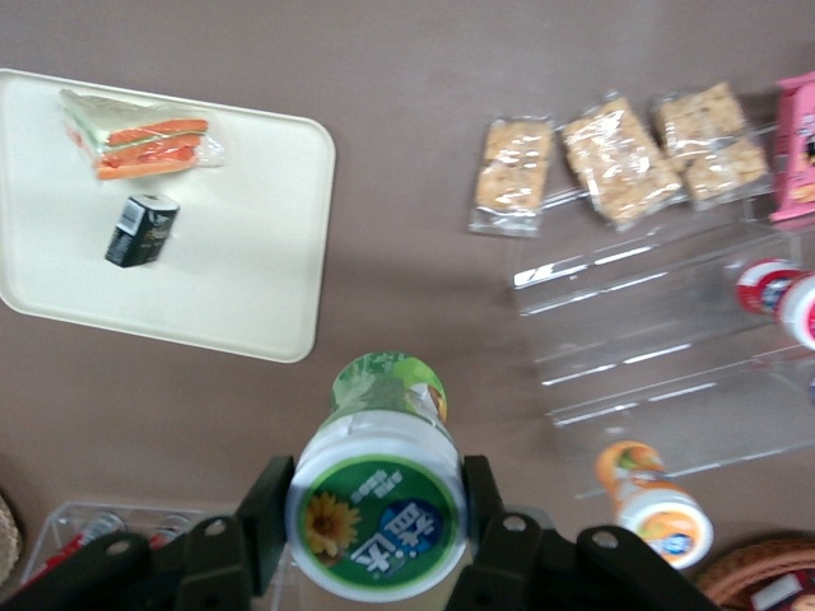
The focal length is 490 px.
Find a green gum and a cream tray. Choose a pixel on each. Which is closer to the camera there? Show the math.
Green gum: at (378, 489), depth ~ 13.6 cm
Cream tray: at (243, 273), depth ~ 54.8 cm
Compare the depths: 13.6 < 54.8
Closer to the camera: green gum
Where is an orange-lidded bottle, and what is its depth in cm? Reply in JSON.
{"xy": [656, 508], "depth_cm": 32.4}
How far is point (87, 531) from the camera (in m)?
0.64
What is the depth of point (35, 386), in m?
0.61
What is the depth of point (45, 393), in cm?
61.4
